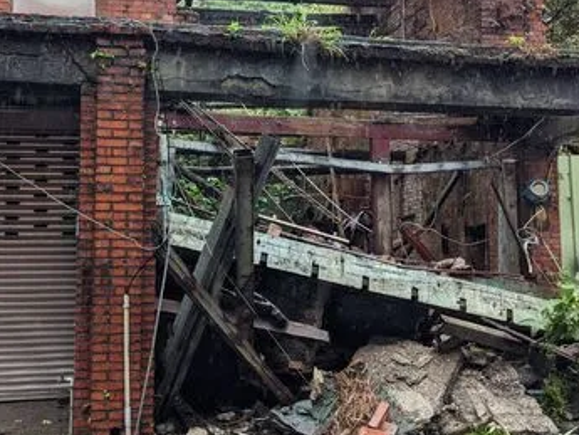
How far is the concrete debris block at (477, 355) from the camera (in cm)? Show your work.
Opposite edges: (461, 347), (496, 360)
Actual size ≈ 40.4 cm
Size in the image = √((496 - 461)² + (360 - 347)²) = 37 px
Focal length ≈ 760 px
Depth = focal length · actual size / size in the image = 760 · 40.4 / 37 = 829.8 cm
